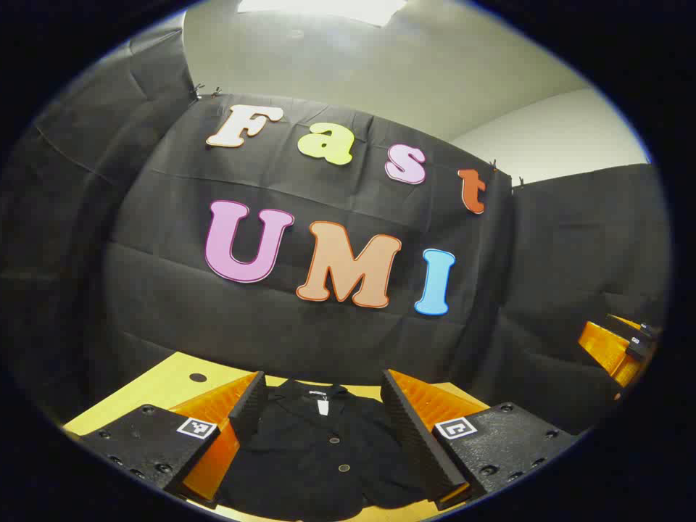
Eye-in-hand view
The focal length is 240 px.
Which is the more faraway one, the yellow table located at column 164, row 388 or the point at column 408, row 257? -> point at column 408, row 257
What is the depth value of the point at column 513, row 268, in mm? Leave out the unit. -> 758
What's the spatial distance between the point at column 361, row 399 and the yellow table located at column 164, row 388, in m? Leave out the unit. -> 0.556
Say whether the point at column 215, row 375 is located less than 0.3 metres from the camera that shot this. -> No
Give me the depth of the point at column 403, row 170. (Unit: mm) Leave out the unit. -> 852
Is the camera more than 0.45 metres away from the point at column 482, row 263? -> Yes
